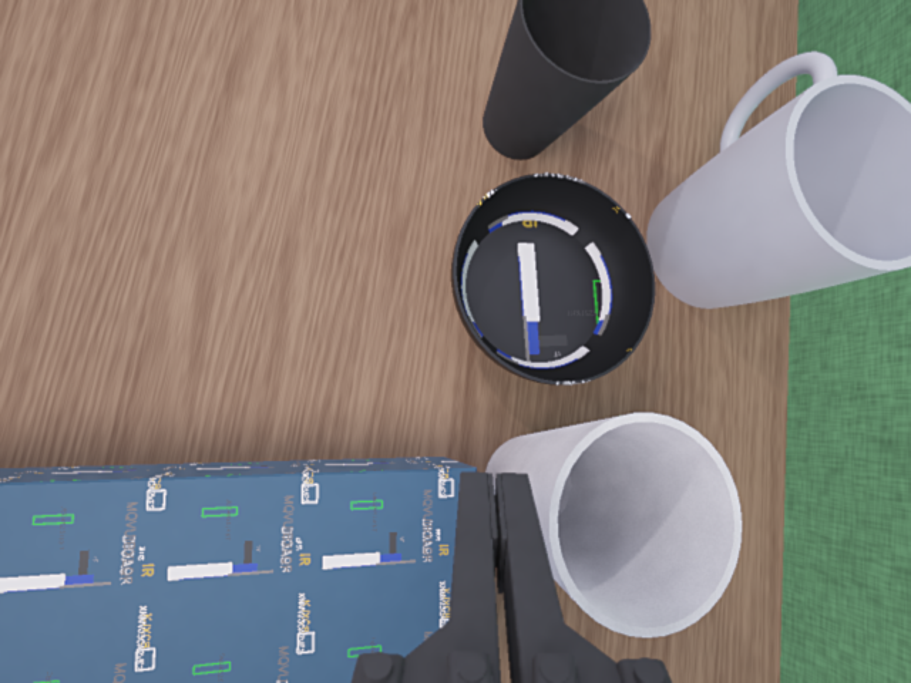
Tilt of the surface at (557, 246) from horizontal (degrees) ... 0 deg
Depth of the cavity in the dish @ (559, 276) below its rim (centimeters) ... 3.1 centimetres
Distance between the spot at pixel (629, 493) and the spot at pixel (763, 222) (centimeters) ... 13.9 centimetres
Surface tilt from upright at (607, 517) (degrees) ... 6 deg
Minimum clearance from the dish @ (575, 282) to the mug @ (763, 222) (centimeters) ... 2.3 centimetres
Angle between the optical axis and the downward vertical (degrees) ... 16 deg
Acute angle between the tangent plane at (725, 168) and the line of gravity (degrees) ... 2 deg
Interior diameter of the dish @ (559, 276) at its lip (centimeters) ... 11.0 centimetres
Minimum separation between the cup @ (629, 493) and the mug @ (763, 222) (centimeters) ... 10.7 centimetres
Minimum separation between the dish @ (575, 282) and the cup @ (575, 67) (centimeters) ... 2.1 centimetres
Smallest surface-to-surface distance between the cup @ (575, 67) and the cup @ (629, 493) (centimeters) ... 14.4 centimetres
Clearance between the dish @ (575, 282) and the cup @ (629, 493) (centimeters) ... 2.3 centimetres
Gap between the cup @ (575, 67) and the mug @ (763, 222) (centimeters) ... 6.5 centimetres
